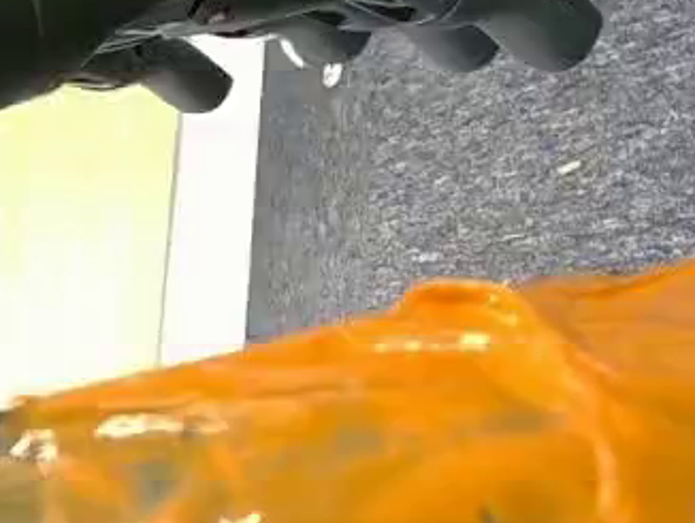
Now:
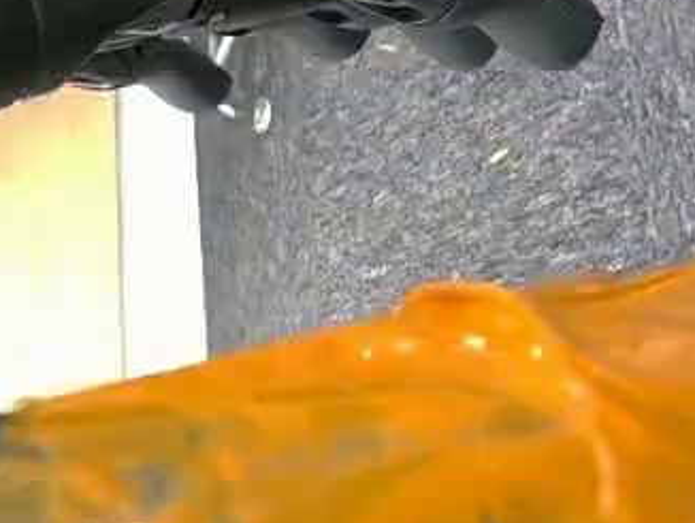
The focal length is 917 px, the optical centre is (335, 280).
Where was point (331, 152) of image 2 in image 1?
[397, 124]
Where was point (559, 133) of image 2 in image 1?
[636, 158]
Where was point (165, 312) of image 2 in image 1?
[210, 251]
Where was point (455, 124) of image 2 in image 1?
[528, 124]
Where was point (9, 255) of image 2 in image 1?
[63, 176]
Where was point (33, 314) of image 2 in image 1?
[80, 238]
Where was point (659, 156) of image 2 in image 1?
out of view
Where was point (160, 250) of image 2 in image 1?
[214, 189]
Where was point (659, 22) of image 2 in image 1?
out of view
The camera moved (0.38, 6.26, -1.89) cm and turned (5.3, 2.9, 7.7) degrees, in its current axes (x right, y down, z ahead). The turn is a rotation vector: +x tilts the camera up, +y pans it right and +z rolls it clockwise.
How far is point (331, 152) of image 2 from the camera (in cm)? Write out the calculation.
In image 1: (397, 124)
Lens distortion: small
Without the rotation = (397, 124) rotated by (-5.3, -2.9, -7.7) degrees = (335, 206)
Parallax in y = 206 - 152 = 54 px
Pixels from centre = 206 - 280 = -74 px
Depth = (focal length * move down - pixels from centre * move ahead) / parallax = (917 * 6.26 - (-74) * (-1.89)) / 54 = (5740.42 - 139.86) / 54 = 5600.56 / 54 = 103.7 cm
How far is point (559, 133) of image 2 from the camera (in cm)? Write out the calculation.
In image 1: (636, 158)
Lens distortion: small
Without the rotation = (636, 158) rotated by (-5.3, -2.9, -7.7) degrees = (570, 209)
Parallax in y = 209 - 133 = 76 px
Pixels from centre = 209 - 280 = -71 px
Depth = (focal length * move down - pixels from centre * move ahead) / parallax = (917 * 6.26 - (-71) * (-1.89)) / 76 = (5740.42 - 134.19) / 76 = 5606.23 / 76 = 73.8 cm
